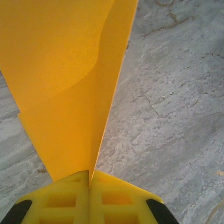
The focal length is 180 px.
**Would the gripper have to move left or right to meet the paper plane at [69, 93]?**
For alignment with the paper plane at [69, 93], the direction of travel is left.

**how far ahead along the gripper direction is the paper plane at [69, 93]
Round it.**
Along where the gripper points, the separation between its tips and the paper plane at [69, 93] is 3 centimetres.

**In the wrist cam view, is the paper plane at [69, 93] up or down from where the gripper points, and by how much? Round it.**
Measured in the wrist cam image, the paper plane at [69, 93]'s vertical distance from the end effector's aim line is 4 centimetres up.

